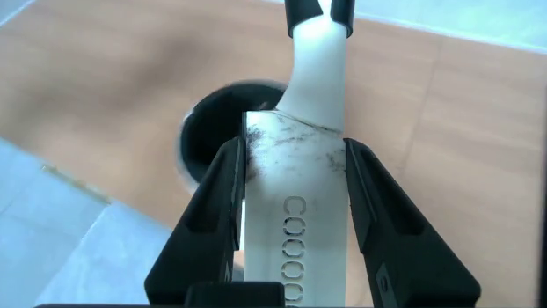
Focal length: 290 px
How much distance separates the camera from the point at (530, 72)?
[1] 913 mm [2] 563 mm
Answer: [2] 563 mm
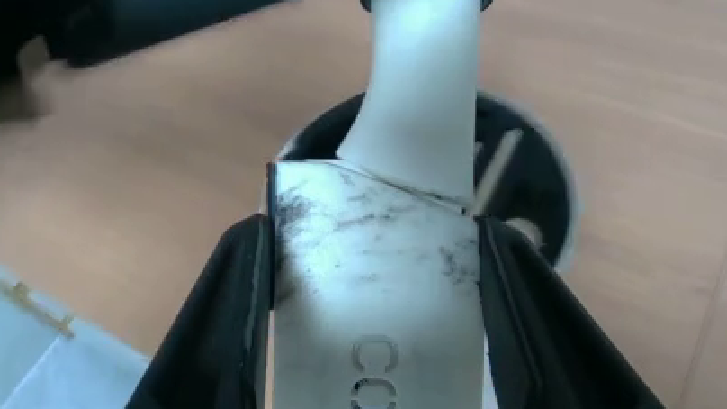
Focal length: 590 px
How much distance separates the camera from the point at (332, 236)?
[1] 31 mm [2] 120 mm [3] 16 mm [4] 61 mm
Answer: [2] 120 mm
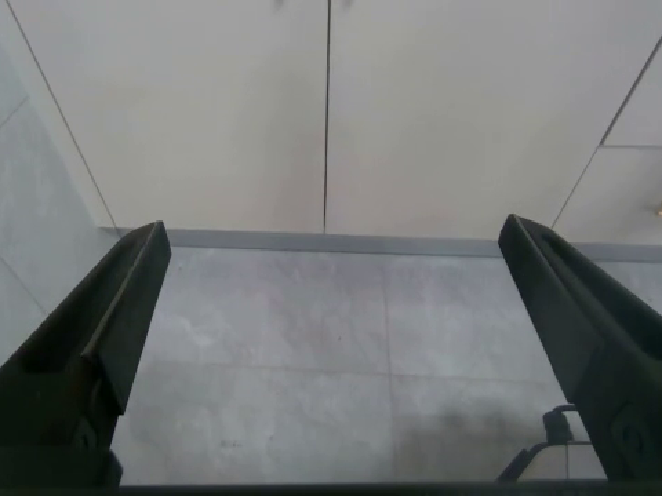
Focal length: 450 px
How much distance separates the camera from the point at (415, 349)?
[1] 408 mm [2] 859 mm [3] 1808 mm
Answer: [2] 859 mm
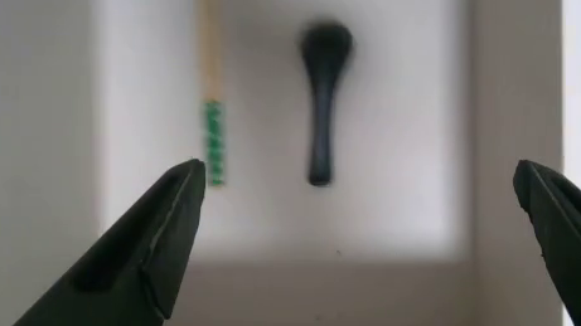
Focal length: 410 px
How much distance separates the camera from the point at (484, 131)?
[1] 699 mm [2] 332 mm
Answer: [2] 332 mm
